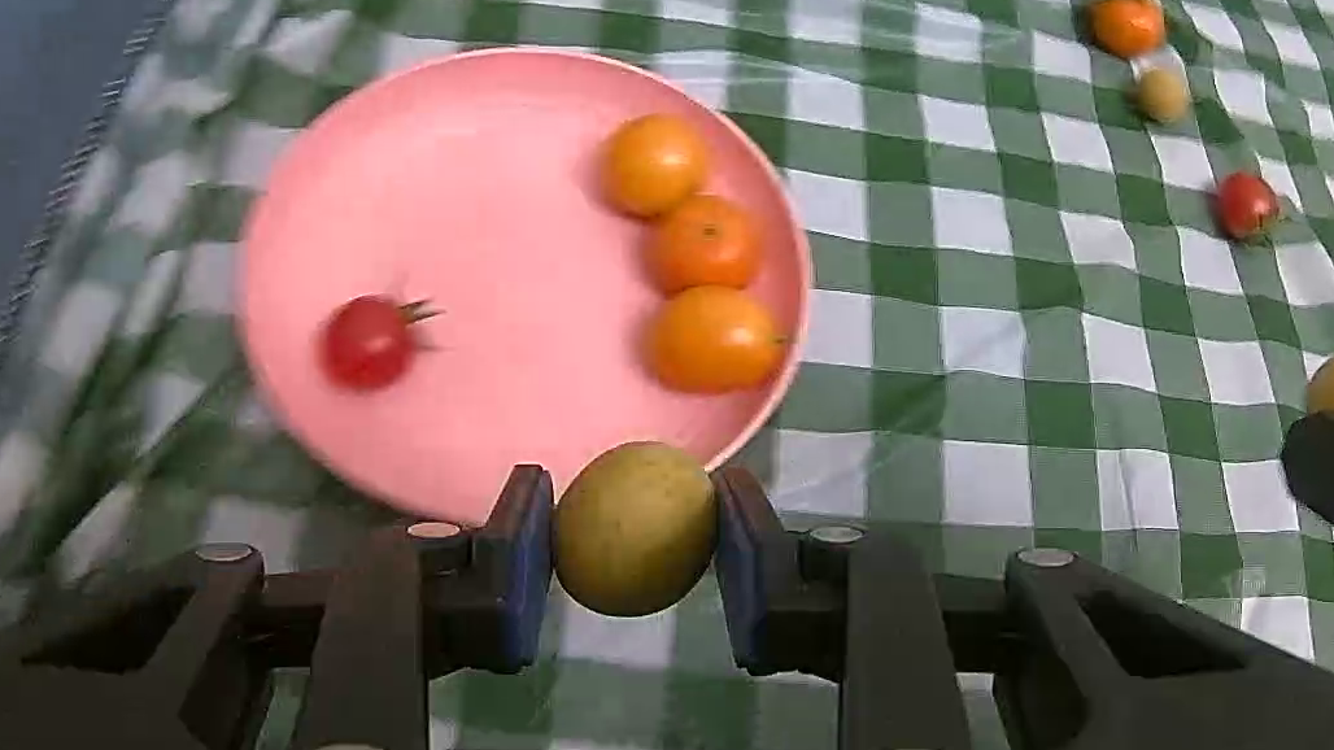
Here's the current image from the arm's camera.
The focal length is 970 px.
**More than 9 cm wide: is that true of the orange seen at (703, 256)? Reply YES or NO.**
NO.

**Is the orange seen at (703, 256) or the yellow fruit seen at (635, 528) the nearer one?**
The yellow fruit.

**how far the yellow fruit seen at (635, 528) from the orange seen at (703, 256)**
21.1 cm.

